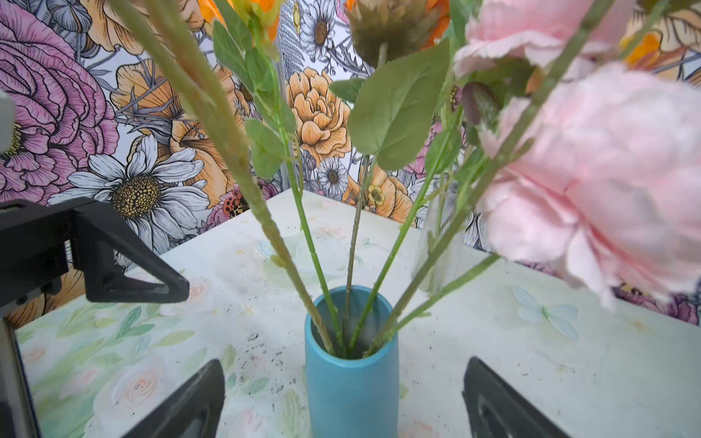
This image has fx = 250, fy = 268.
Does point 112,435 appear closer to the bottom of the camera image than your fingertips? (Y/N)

Y

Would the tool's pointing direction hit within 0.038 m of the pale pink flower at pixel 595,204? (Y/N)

N

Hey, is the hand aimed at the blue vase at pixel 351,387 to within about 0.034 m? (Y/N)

N

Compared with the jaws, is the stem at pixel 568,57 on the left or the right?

right

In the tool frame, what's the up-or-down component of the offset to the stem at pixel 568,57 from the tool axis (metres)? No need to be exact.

up by 0.10 m

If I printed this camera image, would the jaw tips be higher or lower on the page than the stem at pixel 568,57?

lower

